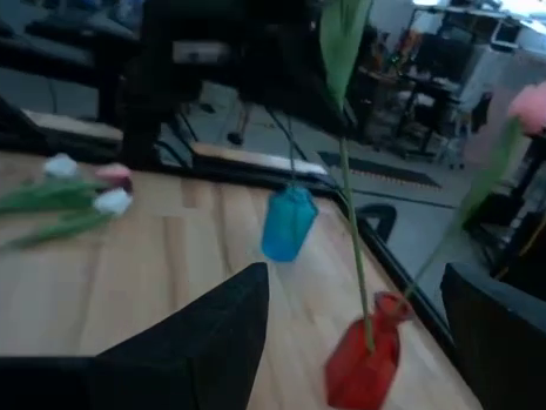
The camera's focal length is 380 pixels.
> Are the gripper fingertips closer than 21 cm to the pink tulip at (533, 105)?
Nope.
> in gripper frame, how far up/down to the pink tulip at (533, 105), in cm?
3 cm up.
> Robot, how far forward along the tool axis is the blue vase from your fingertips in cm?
38 cm.
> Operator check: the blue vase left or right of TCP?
Left.
